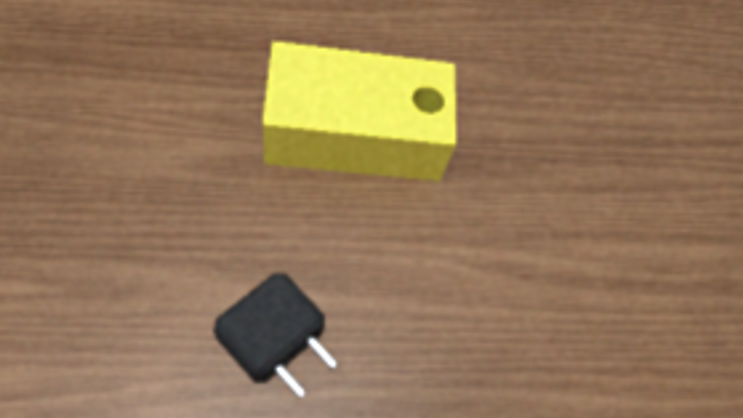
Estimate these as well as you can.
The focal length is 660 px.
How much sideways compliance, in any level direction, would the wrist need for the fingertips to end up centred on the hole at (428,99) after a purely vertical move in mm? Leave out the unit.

204

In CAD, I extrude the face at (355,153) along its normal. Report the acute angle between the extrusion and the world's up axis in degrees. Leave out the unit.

90

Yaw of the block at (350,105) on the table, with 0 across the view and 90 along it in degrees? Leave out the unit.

2

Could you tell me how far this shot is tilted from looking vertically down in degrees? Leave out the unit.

28

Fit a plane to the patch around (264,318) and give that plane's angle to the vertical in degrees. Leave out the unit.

90

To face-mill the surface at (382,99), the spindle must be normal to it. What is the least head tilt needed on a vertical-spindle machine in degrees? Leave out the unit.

0

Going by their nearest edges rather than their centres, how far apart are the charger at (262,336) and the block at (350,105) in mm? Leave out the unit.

69

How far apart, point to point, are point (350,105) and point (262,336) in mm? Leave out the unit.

123

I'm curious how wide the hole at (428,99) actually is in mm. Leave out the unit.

18

